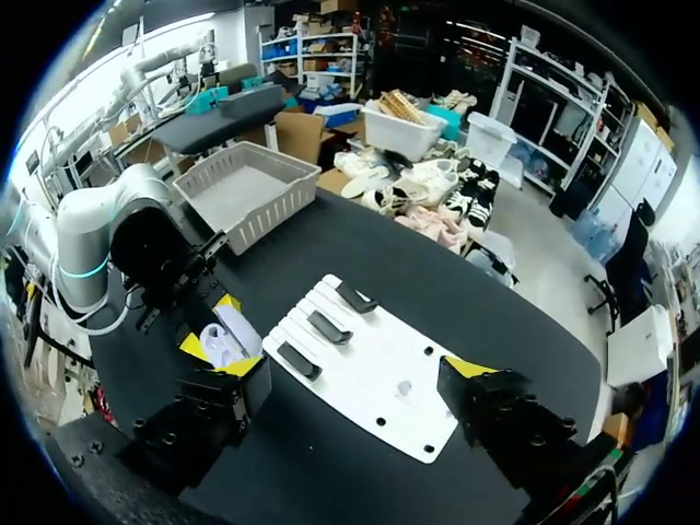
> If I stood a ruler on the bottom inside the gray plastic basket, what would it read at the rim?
approx. 8.0 cm
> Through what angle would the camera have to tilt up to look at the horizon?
approx. 53°
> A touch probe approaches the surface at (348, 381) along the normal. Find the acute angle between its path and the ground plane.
approx. 89°
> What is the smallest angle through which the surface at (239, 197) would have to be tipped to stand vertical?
approx. 90°
